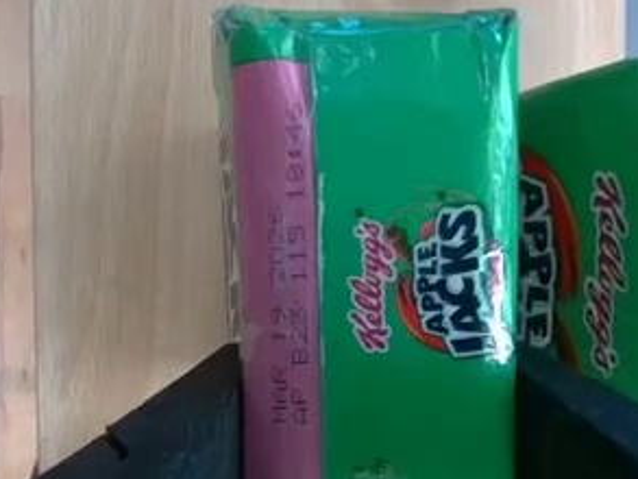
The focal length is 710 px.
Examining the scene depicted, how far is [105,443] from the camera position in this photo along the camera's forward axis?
2.85 inches

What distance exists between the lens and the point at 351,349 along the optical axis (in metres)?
0.088

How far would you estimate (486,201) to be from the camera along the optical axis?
9.0 centimetres

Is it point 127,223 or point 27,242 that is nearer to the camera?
point 127,223

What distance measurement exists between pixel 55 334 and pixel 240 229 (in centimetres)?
12.6

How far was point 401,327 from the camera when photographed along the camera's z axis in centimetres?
8.9

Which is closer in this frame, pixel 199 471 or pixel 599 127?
pixel 199 471

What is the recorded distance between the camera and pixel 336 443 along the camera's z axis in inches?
3.48

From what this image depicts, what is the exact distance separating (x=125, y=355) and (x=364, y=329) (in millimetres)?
130

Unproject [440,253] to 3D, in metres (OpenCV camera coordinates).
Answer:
(0.015, 0.002, 0.089)

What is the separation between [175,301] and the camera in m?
0.204

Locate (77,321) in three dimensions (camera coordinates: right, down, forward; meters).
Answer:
(-0.068, 0.023, 0.197)

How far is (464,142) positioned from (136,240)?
132 millimetres

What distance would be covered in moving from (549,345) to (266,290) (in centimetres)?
7.2

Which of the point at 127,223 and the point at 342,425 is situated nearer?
the point at 342,425

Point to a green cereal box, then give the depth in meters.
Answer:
(366, 271), 0.088 meters

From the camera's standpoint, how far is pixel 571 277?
128 mm

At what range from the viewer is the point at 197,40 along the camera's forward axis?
0.205m
